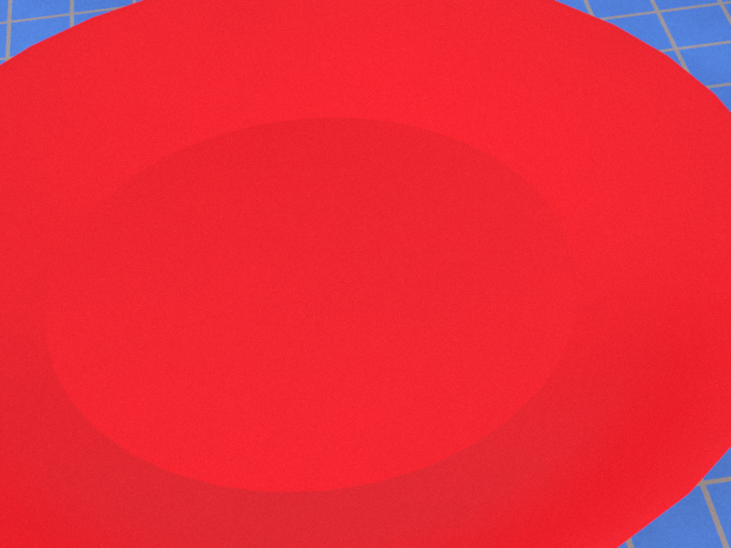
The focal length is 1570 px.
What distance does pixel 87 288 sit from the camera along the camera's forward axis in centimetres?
38.6

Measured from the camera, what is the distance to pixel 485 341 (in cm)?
36.5

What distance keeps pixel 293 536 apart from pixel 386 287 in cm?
8.0

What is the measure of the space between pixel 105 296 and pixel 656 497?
0.482 feet

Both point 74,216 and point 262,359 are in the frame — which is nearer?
point 262,359

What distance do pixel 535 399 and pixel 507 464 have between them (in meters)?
0.023

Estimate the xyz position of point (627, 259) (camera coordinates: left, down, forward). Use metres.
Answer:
(-0.063, -0.003, 0.376)

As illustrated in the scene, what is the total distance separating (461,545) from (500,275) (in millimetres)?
89

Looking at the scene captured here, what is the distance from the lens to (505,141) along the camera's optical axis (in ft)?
1.362

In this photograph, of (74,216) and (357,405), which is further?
(74,216)

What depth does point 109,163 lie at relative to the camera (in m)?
0.417

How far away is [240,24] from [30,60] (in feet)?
0.195

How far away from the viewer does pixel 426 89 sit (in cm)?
43.0

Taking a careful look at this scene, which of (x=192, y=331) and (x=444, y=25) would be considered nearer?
(x=192, y=331)

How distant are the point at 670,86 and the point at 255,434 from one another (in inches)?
5.71

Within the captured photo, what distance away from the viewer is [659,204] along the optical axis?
15.13 inches

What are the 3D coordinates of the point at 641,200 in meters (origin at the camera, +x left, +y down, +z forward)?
(-0.068, -0.018, 0.387)

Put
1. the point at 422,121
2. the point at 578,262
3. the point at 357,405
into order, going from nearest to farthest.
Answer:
the point at 357,405 → the point at 578,262 → the point at 422,121

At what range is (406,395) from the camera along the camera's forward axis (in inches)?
13.95

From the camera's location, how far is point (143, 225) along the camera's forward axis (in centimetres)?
40.2

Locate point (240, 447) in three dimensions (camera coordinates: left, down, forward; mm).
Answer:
(27, 38, 346)

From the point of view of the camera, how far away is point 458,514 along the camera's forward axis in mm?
321

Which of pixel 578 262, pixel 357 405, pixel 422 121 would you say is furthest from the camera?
pixel 422 121
